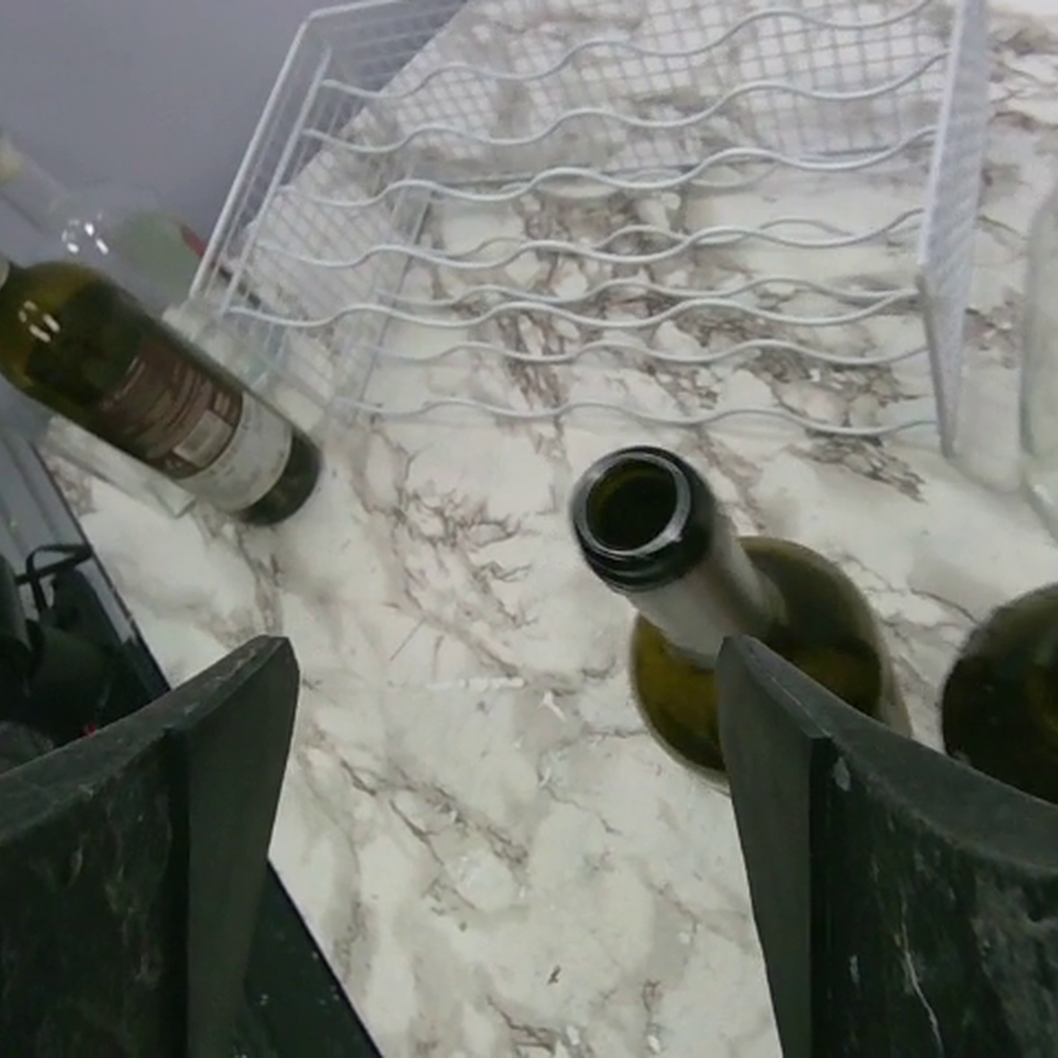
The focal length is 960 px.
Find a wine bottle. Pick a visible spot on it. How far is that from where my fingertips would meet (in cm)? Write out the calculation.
Where the fingertips would meet: pixel (509, 657), depth ≈ 14.9 cm
Wine bottle: pixel (87, 353), depth ≈ 47.1 cm
Ahead = object depth - fingertip depth = 47.1 - 14.9 = 32.2 cm
Right of the fingertips ≈ -22.1 cm
Down from the fingertips ≈ -10.9 cm
Distance = √(ahead² + right² + down²) = √(32.2² + (-22.1)² + (-10.9)²) = 40.5 cm
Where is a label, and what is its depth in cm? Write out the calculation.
Pixel: (177, 417)
Edges: (165, 472), (231, 381)
Size in the image = √((231 - 165)² + (472 - 381)²) = 112 px
Physical size ≈ 6.3 cm
Depth = focal length × physical size / size in the image = 960 × 6.3 / 112 = 54.0 cm
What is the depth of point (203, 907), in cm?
10.8
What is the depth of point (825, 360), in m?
0.507
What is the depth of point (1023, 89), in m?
0.529
